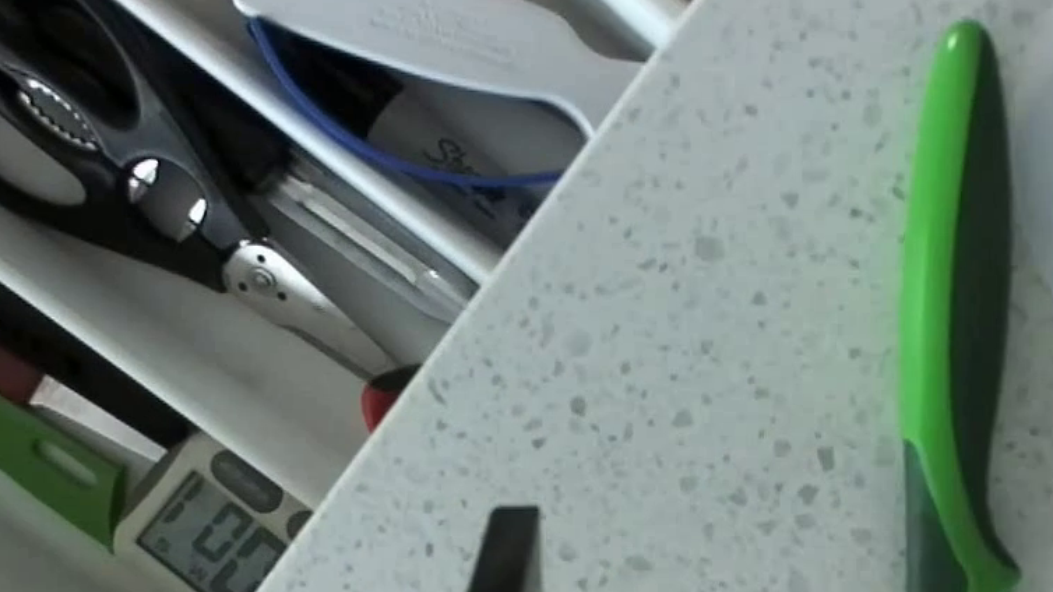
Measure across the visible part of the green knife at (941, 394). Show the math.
Real span ≈ 2.0 cm
Edges: (898, 395), (998, 394)
Span in pixels = √((998 − 898)² + (395 − 394)²) = 100 px
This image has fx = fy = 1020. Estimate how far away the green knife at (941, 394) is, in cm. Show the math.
Depth = focal length × real span ÷ span in pixels = 1020 × 2.0 ÷ 100 = 20.4 cm
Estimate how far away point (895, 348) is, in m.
0.210
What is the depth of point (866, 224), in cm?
20.6
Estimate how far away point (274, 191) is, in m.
0.346
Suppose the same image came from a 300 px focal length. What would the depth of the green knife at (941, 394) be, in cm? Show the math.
Depth = focal length × real span ÷ span in pixels = 300 × 2.0 ÷ 100 = 6.0 cm
